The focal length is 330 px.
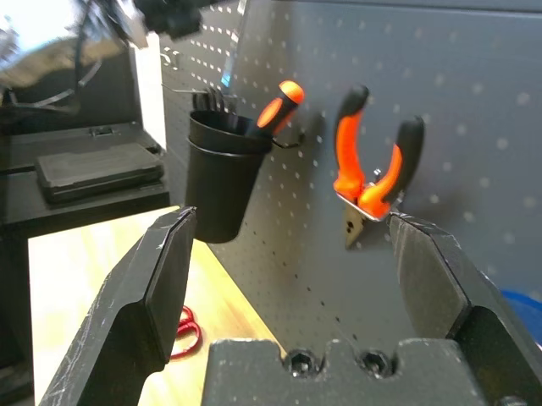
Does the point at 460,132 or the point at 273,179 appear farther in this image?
the point at 273,179

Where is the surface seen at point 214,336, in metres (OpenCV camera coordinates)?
(-0.075, 0.193, 0.477)

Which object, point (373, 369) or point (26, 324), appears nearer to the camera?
point (373, 369)

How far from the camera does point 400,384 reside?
2.24 inches

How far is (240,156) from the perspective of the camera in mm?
293

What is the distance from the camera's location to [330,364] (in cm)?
6.0

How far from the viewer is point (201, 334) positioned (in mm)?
471

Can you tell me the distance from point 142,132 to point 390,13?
1.401 meters

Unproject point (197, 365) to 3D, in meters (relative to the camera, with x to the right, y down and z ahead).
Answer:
(-0.090, 0.215, 0.435)

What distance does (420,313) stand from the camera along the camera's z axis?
10.1cm

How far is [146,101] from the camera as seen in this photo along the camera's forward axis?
1.476 m

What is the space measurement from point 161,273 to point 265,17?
0.334m

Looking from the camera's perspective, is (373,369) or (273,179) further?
(273,179)

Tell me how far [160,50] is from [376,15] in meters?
0.513

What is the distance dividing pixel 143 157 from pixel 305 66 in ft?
2.926

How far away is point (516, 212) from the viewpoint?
18.7cm

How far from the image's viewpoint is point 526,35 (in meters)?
0.170

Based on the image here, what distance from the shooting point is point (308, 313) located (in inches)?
15.47

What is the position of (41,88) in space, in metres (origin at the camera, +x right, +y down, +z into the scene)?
(-0.889, -0.444, 1.317)

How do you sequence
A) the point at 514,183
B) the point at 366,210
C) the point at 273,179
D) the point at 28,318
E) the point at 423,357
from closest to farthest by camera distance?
the point at 423,357 < the point at 514,183 < the point at 366,210 < the point at 273,179 < the point at 28,318

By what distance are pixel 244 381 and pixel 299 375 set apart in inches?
0.40

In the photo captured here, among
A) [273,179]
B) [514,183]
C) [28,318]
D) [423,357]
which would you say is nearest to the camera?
[423,357]

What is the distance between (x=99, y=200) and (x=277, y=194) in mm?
743
